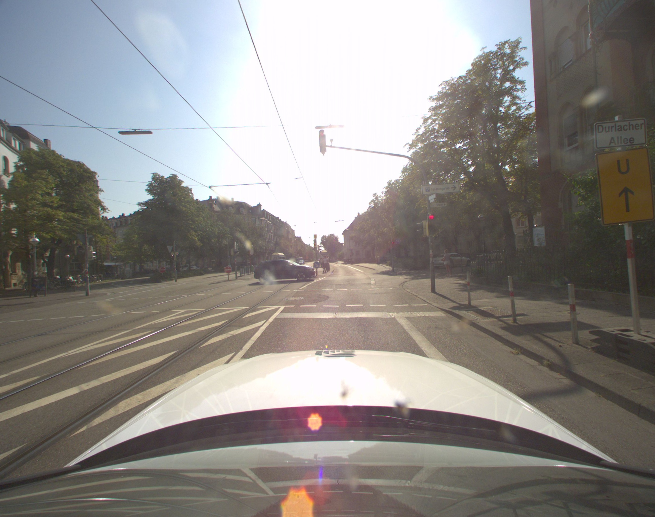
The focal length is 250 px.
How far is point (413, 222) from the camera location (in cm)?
2859

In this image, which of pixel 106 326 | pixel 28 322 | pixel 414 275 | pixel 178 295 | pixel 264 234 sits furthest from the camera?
pixel 264 234

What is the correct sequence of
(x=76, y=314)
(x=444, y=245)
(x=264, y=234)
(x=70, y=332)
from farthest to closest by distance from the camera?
(x=444, y=245) → (x=264, y=234) → (x=76, y=314) → (x=70, y=332)

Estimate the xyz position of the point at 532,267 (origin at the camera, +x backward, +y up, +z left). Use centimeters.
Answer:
(-826, -36, -675)

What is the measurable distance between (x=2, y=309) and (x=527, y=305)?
2046 centimetres

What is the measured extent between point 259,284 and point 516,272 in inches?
524

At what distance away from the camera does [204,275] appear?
34134mm

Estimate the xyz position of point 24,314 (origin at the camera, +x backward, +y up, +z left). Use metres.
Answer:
(-9.88, -2.28, 12.41)

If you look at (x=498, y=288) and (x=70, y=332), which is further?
(x=498, y=288)

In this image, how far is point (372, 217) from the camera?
97.1 ft

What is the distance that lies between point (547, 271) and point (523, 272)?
0.64 m

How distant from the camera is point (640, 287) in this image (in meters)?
5.16

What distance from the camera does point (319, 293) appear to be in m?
10.5

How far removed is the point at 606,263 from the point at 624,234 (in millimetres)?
1404

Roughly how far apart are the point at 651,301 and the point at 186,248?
38616 mm

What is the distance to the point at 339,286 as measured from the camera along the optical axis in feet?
42.0

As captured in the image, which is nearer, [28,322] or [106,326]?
[106,326]

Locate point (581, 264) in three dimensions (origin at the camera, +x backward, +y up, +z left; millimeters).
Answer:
(-7027, -212, -7149)

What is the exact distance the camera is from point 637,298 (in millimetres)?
5091

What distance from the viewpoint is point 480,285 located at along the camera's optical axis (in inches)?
395

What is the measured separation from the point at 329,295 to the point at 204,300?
504cm

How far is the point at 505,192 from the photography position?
55.0ft

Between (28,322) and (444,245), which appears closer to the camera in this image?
(28,322)
